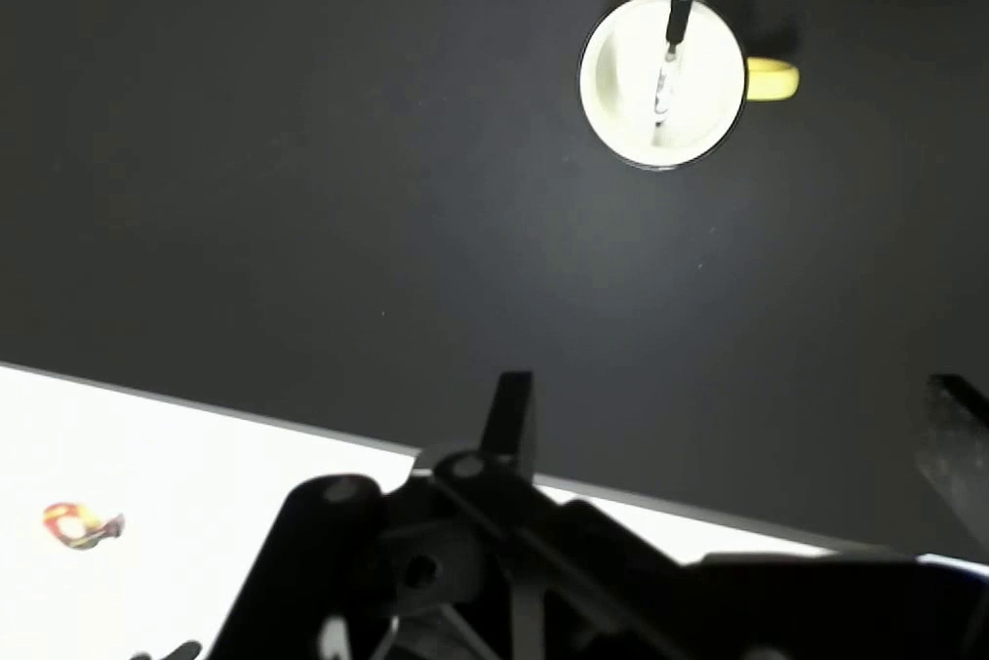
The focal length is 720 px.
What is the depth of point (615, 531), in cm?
9.2
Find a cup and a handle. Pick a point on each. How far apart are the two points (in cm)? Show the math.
Cup: pixel (725, 78), depth ≈ 39.4 cm
Handle: pixel (772, 73), depth ≈ 40.2 cm
Difference in the image plane ≈ 2.9 cm
Depth difference = 40.2 - 39.4 = 0.8 cm
Distance = sqrt(difference in the image plane^2 + depth difference^2) = sqrt(2.9^2 + 0.8^2) = 3.0 cm
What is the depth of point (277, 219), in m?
0.557
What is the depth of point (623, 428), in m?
0.606
